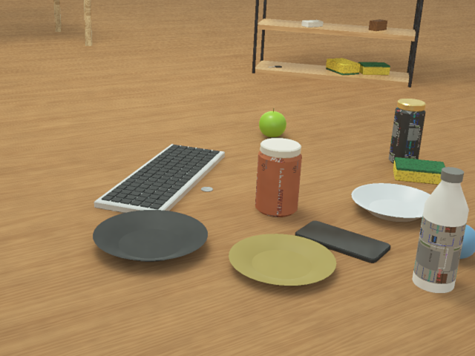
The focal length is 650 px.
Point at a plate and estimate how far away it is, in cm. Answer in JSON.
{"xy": [150, 235], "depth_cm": 106.3}
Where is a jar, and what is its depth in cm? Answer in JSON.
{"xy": [278, 177], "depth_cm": 112.8}
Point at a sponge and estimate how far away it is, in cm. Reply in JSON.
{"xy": [418, 170], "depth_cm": 134.5}
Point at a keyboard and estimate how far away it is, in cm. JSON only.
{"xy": [161, 180], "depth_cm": 125.7}
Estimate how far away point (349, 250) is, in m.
1.04
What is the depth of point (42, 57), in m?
2.39
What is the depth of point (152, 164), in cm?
133.9
